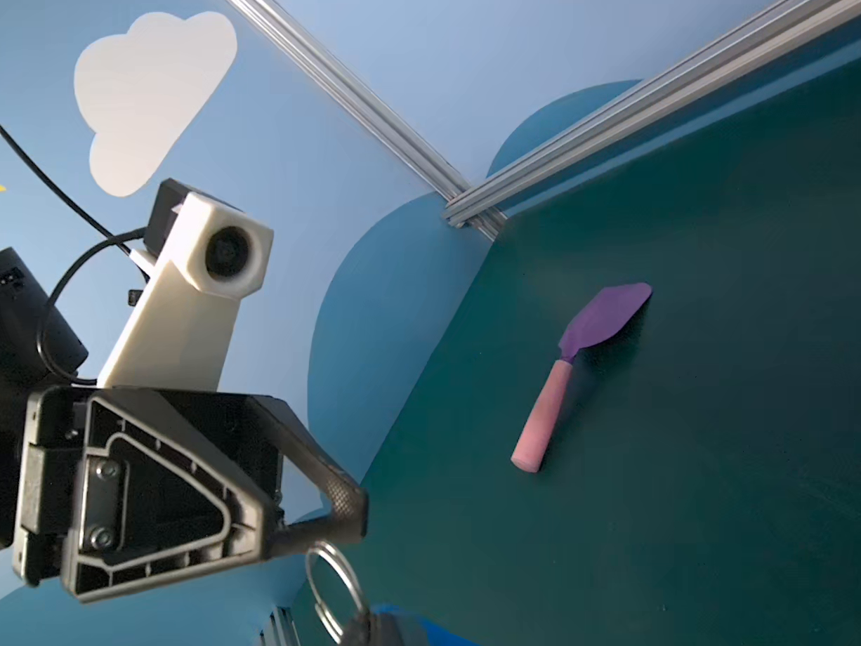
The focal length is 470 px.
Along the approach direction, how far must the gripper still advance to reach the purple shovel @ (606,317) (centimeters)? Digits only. 35.4
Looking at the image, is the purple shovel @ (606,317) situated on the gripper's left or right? right
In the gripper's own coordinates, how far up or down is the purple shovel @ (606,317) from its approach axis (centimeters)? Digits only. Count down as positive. 7.4
